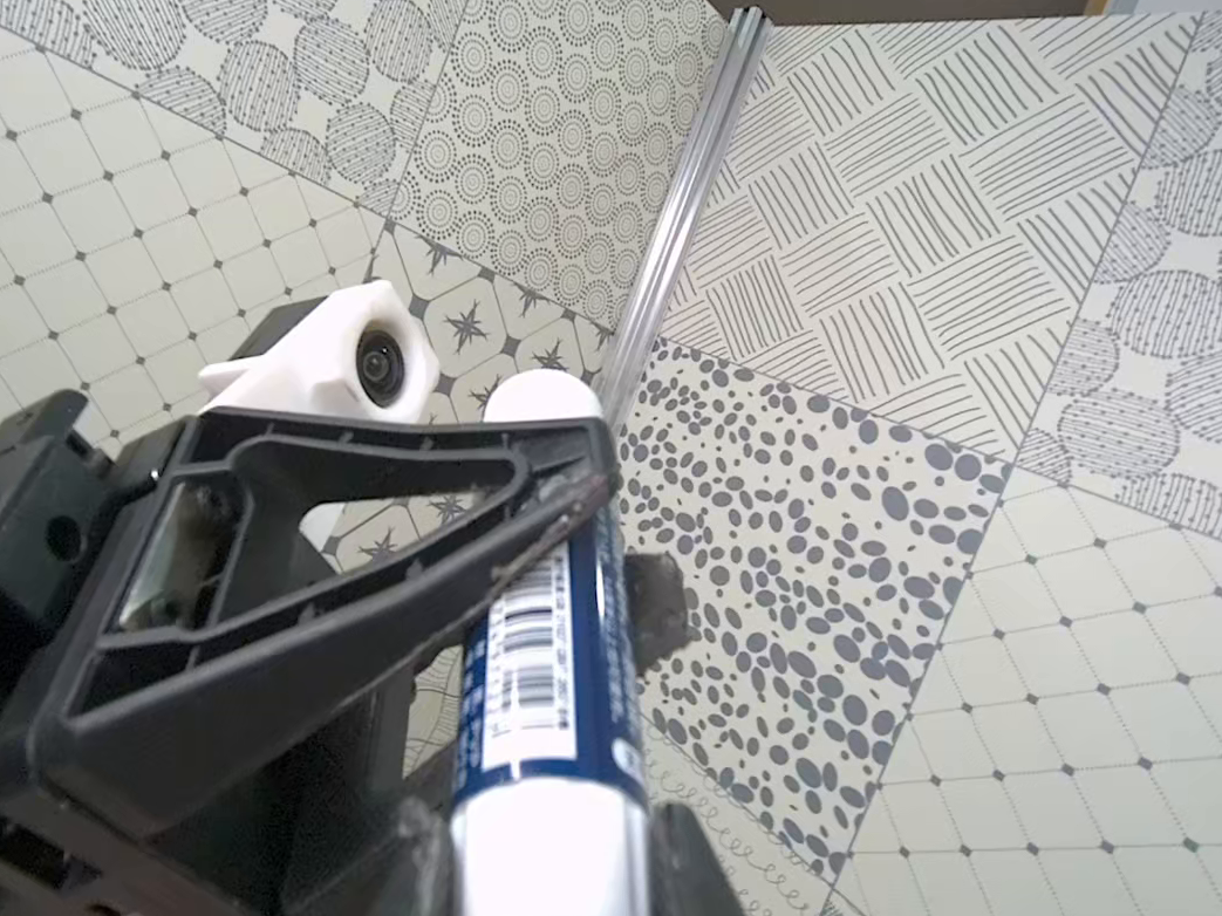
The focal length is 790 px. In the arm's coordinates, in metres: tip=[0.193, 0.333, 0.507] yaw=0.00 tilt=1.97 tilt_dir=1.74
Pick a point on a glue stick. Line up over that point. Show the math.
Glue stick: pixel (546, 827)
Spot straight below the gripper: (545, 854)
Gap right in the picture ≈ -0.003 m
Gap up in the picture ≈ -0.010 m (as if seen from straight overhead; perspective puts the point's pixel above the landing spot)
Picture right, in the arm's axes = (cos(yaw), sin(yaw)) = (cos(0.00), sin(0.00)) = (1.000, 0.000)
Picture up, in the arm's axes = (-sin(yaw), cos(yaw)) = (0.000, 1.000)
Move = gap right × picture right + gap up × picture up = -0.003 × (1.000, 0.000) + (-0.010) × (0.000, 1.000) = (-0.003, -0.010) m
Target = tip + move = (0.193, 0.333) + (-0.003, -0.010) = (0.190, 0.323) m
Length of the move = √((-0.003)² + (-0.010)²) = 0.010 m
Lined up before the move (within 0.02 m)? 0.010 < 0.02, so yes
